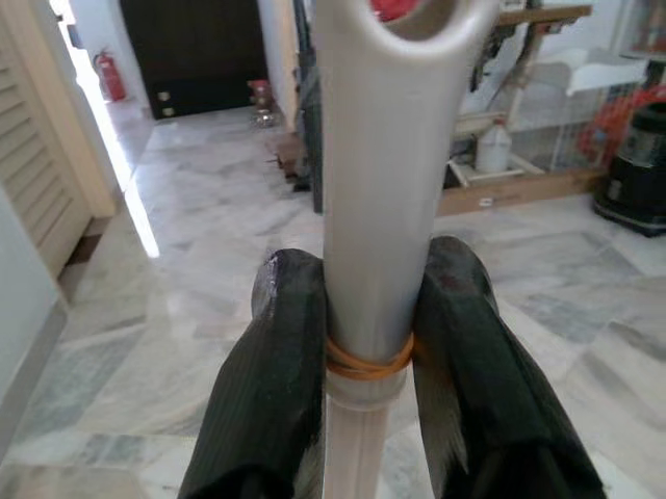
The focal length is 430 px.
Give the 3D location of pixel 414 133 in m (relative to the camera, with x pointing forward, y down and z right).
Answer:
(0.062, -0.017, 0.011)

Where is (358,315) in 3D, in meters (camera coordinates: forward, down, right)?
(0.082, 0.013, 0.004)

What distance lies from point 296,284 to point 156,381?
112.4cm

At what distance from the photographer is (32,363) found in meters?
1.071

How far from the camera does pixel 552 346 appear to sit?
107.6cm

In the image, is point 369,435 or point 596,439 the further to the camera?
point 596,439

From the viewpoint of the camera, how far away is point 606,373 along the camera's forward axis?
3.264ft

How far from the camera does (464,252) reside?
0.097m

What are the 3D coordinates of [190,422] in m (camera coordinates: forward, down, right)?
(0.951, 0.397, -0.326)

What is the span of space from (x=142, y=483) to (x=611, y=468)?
915mm

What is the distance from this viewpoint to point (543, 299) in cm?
123.0

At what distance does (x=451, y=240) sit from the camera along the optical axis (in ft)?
0.330

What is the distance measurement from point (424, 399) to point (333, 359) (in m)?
0.020

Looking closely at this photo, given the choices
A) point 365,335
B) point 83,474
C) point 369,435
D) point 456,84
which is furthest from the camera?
point 83,474

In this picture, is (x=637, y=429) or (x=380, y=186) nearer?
(x=380, y=186)

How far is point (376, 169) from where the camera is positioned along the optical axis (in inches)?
2.63

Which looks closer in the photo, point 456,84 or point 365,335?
point 456,84

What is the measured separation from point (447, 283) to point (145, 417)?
107.1 centimetres

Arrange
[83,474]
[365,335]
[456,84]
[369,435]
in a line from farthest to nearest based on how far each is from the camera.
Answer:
1. [83,474]
2. [369,435]
3. [365,335]
4. [456,84]

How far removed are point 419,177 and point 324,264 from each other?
0.029 meters

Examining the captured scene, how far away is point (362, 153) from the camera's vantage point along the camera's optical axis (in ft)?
0.215

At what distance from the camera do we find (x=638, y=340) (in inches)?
42.41

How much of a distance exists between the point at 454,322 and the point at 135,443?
3.422 ft
